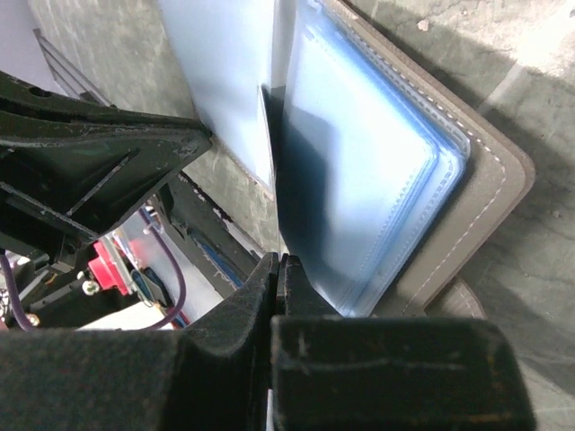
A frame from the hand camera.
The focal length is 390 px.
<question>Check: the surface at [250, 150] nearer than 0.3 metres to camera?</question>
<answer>yep</answer>
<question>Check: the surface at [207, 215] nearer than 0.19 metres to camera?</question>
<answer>nope</answer>
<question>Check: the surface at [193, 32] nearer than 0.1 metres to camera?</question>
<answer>nope</answer>
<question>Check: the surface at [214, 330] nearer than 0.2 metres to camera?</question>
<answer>yep</answer>
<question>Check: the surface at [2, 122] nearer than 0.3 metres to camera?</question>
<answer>yep</answer>
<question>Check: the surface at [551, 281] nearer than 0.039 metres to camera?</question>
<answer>nope</answer>
